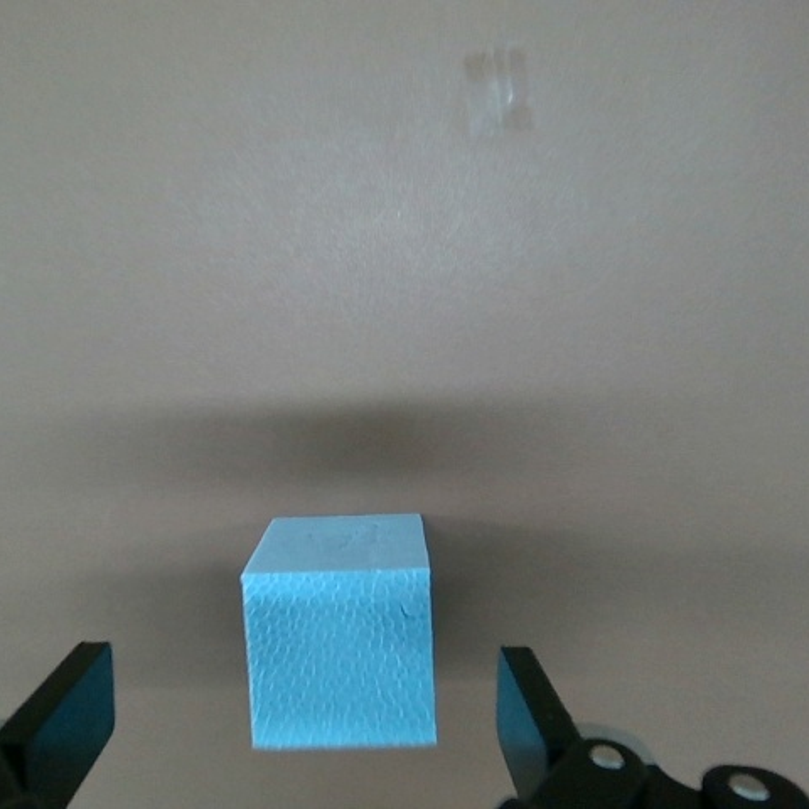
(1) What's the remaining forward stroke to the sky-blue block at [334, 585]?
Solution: 3.9 centimeters
